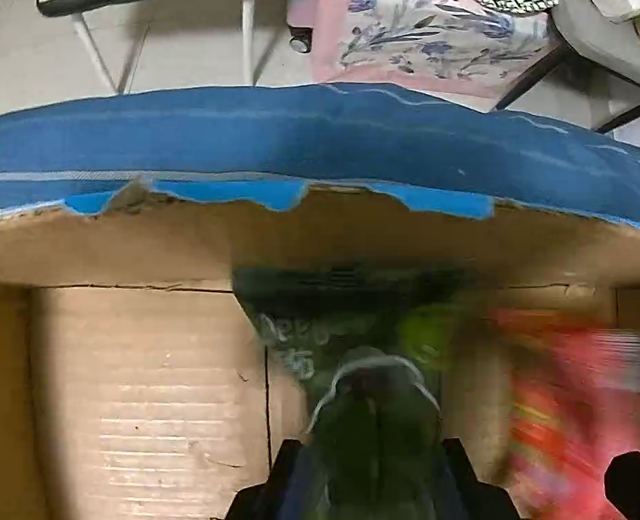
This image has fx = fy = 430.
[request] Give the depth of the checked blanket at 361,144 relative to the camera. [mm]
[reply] not in the image
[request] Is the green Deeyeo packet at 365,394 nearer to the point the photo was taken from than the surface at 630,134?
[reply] yes
